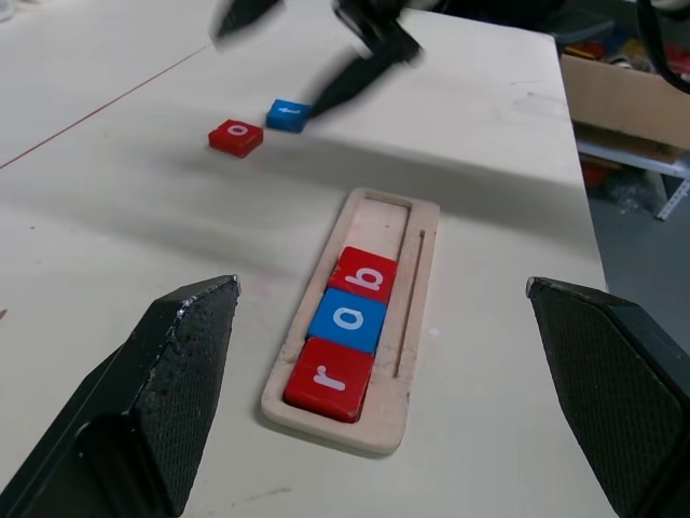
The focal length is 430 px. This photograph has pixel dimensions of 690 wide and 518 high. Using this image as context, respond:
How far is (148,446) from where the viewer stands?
60 mm

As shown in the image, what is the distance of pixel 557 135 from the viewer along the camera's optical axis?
407 millimetres

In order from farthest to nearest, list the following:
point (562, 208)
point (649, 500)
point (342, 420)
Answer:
1. point (562, 208)
2. point (342, 420)
3. point (649, 500)

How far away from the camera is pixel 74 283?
21.4cm

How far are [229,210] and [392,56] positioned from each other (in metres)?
0.131

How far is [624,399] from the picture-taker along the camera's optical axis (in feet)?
0.225

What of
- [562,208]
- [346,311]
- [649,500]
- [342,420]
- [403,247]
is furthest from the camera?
[562,208]

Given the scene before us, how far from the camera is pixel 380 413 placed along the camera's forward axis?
0.580 feet

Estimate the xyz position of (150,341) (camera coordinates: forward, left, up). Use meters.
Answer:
(0.067, 0.031, -0.013)

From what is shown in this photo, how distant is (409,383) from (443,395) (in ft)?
0.056

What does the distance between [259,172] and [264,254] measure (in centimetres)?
8.4

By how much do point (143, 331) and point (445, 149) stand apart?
325 mm

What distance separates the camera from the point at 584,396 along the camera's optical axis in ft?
0.260

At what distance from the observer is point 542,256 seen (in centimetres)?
27.0

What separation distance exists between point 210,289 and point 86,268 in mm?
173

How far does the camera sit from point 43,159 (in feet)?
0.926

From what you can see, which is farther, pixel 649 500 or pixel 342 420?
pixel 342 420

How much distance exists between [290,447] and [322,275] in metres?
0.090

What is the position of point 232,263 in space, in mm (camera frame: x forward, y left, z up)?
(235, 62, -2)

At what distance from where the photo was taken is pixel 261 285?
0.227 m

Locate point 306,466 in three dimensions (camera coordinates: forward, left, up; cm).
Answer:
(16.4, 1.5, -8.0)

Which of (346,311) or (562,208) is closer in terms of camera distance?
(346,311)

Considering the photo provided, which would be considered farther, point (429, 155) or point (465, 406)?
point (429, 155)
